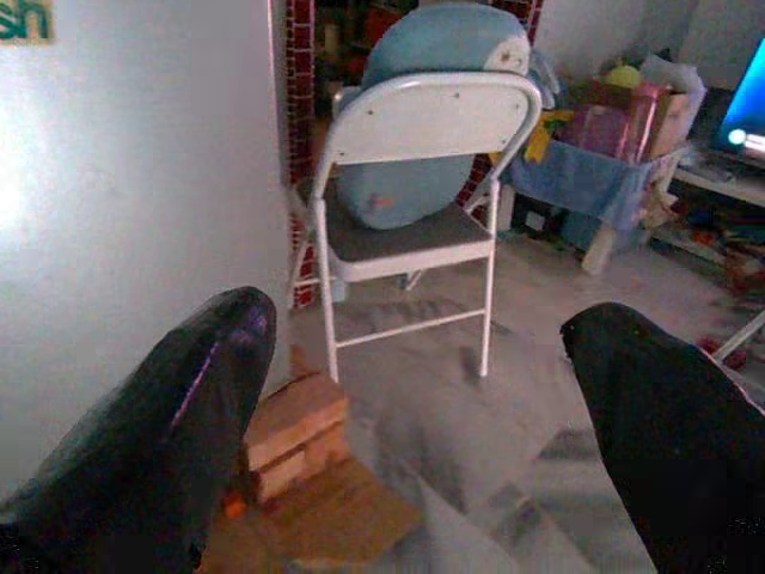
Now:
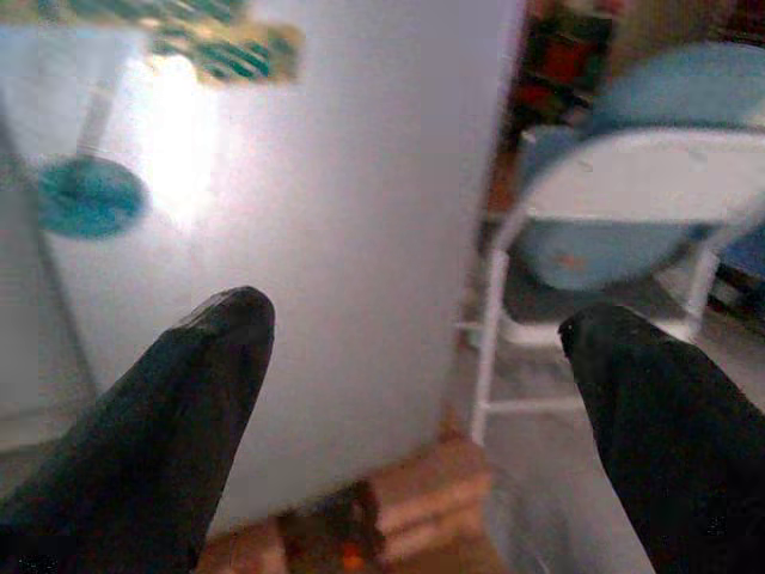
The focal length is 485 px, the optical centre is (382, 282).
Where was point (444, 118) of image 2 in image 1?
[220, 73]
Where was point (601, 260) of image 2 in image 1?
[410, 197]
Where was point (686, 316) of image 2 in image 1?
[490, 237]
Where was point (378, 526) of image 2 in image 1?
[251, 468]
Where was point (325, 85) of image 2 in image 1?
[88, 45]
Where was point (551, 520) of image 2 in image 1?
[409, 430]
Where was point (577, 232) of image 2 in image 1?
[383, 174]
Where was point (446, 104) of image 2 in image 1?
[219, 60]
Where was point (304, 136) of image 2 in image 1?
[78, 96]
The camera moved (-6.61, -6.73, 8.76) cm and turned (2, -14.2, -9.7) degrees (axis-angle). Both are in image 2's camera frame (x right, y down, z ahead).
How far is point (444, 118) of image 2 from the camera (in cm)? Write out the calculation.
Match in image 1: (220, 73)
Lens distortion: small
Without the rotation = (220, 73) rotated by (-2, 14.2, 9.7) degrees = (380, 88)
Disparity in x = 380 - 444 = -64 px
Pixels from centre = 380 - 382 = -2 px
Depth = (focal length * move right - pixels from centre * move ahead) / disparity = (485 * (-6.61) - (-2) * 8.76) / (-64) = (-3205.85 - (-17.52)) / (-64) = -3188.33 / (-64) = 49.8 cm
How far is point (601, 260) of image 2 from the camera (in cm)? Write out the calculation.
Match in image 1: (410, 197)
Lens distortion: small
Without the rotation = (410, 197) rotated by (-2, 14.2, 9.7) degrees = (547, 227)
Disparity in x = 547 - 601 = -54 px
Pixels from centre = 547 - 382 = 165 px
Depth = (focal length * move right - pixels from centre * move ahead) / disparity = (485 * (-6.61) - 165 * 8.76) / (-54) = (-3205.85 - 1445.4) / (-54) = -4651.25 / (-54) = 86.1 cm
